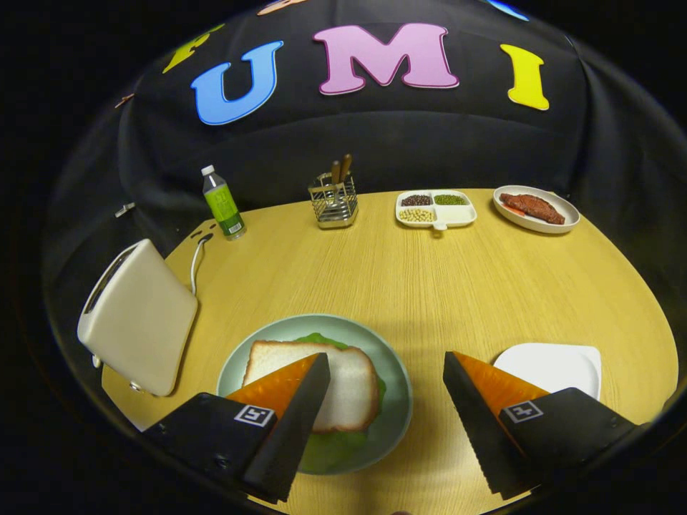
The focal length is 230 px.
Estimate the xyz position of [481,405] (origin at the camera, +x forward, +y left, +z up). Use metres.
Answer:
(0.068, -0.055, -0.074)

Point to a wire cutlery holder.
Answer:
(334, 200)

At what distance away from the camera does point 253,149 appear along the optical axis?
1.878 ft

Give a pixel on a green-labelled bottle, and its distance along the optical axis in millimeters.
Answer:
(222, 202), 489 millimeters

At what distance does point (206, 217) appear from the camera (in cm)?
76.8

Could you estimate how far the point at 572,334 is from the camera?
153 mm

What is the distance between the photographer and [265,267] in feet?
1.33

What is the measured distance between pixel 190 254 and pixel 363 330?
0.56 meters

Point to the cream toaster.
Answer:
(138, 315)

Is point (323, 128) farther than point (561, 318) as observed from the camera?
Yes

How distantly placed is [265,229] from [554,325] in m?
0.59

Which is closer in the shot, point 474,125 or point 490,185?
point 474,125

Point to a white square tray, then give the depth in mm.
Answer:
[557, 366], 132 mm

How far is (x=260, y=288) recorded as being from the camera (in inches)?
14.27

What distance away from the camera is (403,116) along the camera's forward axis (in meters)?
0.47

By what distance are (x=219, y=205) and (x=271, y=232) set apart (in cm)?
15.4

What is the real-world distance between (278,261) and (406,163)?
0.42 m

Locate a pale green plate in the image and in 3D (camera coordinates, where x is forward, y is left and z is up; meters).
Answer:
(393, 373), at (0.184, -0.040, -0.119)

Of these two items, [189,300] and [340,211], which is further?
[340,211]

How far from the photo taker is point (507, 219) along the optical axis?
36.5cm

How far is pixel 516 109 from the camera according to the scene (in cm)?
36.7

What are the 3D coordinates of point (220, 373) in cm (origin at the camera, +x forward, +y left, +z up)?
(18.2, 13.0, -12.6)
